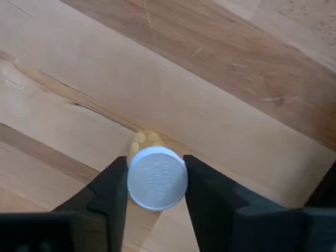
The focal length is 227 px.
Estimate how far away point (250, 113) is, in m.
0.155
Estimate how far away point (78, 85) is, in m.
0.150
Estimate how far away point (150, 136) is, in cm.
15.6
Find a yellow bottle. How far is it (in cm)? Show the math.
Location: (157, 178)
Edge pixels: (128, 170), (186, 170)
Size in the image = 186 - 128 = 58 px
Real size ≈ 2.3 cm
Distance from the camera = focal length × real size / size in the image = 227 × 2.3 / 58 = 9.0 cm
